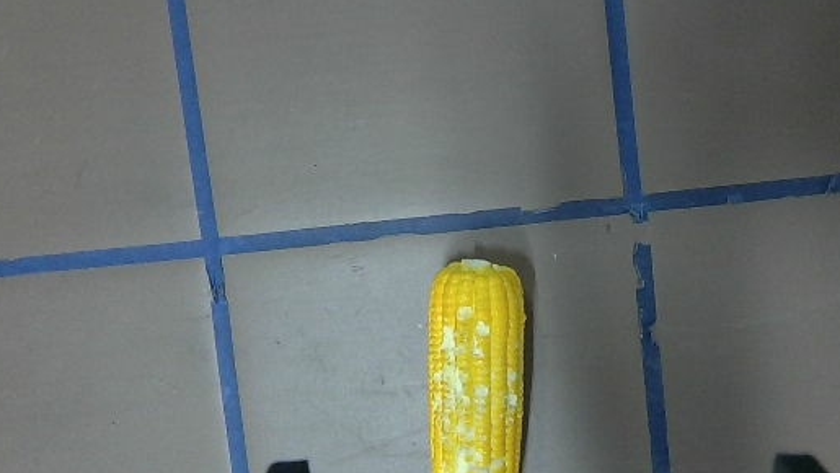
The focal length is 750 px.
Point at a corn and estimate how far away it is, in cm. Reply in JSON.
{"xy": [478, 296], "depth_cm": 37.6}
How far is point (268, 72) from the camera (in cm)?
42.1
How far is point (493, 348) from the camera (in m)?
0.38
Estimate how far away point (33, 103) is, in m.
0.43
